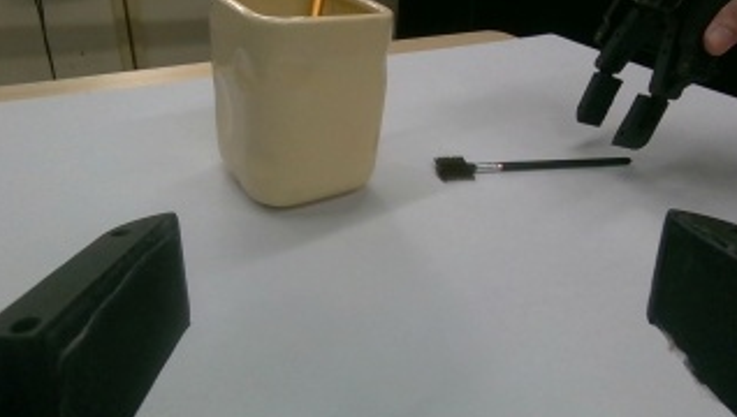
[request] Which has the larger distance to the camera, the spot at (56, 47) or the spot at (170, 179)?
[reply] the spot at (56, 47)
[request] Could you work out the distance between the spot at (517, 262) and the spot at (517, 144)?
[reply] approx. 15.1 cm
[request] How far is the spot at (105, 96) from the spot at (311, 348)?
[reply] approx. 30.1 cm
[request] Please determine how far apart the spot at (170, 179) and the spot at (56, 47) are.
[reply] approx. 124.0 cm
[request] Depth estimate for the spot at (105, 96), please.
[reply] approx. 39.8 cm
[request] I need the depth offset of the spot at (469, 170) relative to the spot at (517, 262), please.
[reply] approx. 7.6 cm
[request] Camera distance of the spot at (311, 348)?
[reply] approx. 21.4 cm
